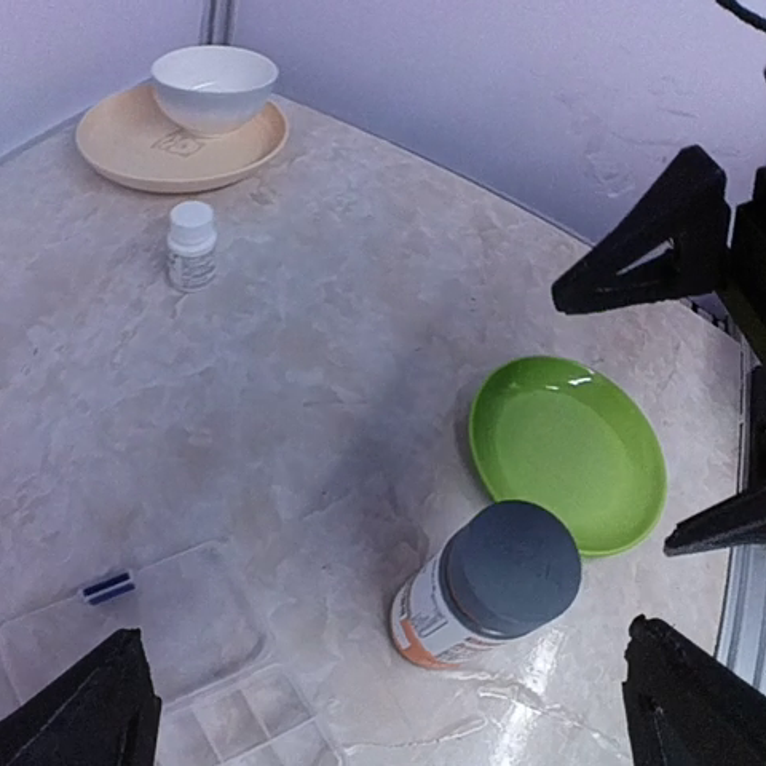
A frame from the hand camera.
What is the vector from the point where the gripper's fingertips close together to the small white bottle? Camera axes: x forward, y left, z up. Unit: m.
(0.243, 0.121, 0.153)
